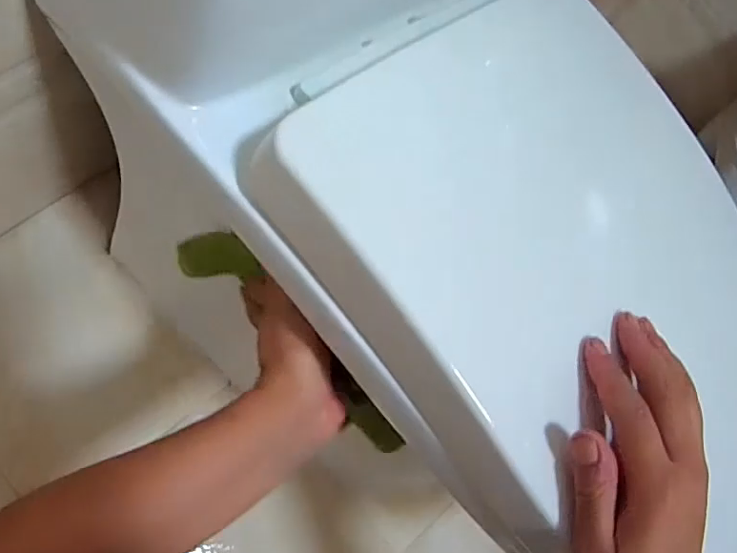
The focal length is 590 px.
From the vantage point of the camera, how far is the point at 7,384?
20.78 inches

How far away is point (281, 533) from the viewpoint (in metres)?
0.600

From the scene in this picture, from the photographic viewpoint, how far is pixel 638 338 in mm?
287

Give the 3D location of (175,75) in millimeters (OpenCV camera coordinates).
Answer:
(-97, -108, 287)

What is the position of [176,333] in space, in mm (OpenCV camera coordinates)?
(-214, 64, 632)

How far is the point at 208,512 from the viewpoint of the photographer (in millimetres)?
297

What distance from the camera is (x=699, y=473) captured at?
0.253 meters

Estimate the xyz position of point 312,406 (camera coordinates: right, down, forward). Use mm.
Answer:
(-32, 77, 343)

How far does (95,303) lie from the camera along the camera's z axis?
60.0cm

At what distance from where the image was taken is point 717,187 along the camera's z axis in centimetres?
42.9

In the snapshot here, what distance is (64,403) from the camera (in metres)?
0.549

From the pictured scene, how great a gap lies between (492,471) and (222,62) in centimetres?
25.0

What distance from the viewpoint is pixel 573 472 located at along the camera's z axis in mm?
257
